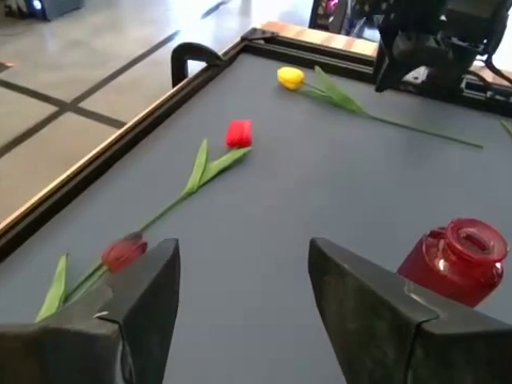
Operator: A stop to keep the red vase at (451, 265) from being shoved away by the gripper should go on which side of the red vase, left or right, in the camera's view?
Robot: right
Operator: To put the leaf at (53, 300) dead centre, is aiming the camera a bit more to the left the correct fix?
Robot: yes
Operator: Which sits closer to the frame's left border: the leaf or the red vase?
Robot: the leaf
